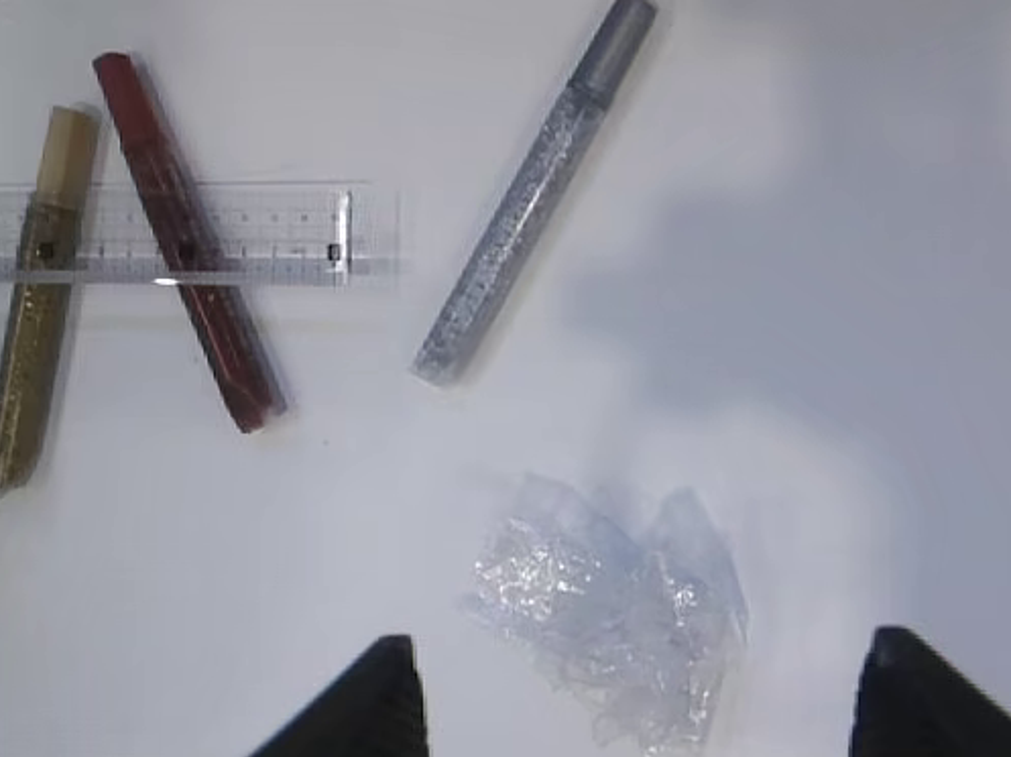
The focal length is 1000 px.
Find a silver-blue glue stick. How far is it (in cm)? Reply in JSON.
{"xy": [531, 190], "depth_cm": 29.7}
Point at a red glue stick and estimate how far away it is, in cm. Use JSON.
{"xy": [190, 235], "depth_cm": 32.1}
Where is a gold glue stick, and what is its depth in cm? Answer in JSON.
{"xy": [35, 296], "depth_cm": 32.6}
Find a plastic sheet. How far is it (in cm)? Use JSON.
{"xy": [617, 603], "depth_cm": 30.4}
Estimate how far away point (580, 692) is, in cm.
30.7
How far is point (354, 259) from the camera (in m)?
0.32
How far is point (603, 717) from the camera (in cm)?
30.6
